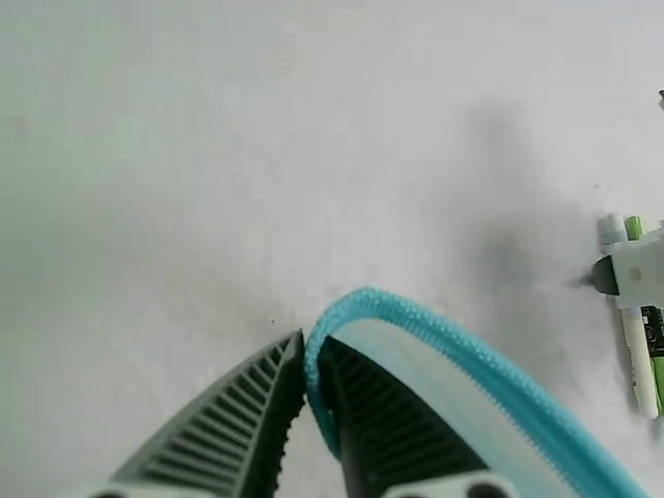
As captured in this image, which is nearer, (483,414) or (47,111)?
(483,414)

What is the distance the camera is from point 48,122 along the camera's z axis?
1.033 feet

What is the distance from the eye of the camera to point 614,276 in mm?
279

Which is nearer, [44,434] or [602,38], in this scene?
[44,434]

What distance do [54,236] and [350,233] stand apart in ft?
0.627

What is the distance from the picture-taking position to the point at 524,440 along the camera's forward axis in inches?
10.52

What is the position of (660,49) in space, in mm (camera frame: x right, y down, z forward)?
(246, -150, 350)

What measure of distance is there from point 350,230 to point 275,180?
61mm

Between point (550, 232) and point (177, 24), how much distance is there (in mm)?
297

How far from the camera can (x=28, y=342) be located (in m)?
0.292

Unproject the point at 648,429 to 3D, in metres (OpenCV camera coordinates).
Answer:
(0.205, 0.117, 0.302)

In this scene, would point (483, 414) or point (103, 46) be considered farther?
point (103, 46)

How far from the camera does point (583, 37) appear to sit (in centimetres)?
34.7

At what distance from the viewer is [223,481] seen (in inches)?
3.16

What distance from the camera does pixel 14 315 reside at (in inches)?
11.58

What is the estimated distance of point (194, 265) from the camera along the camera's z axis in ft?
1.000

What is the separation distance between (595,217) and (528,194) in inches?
1.89
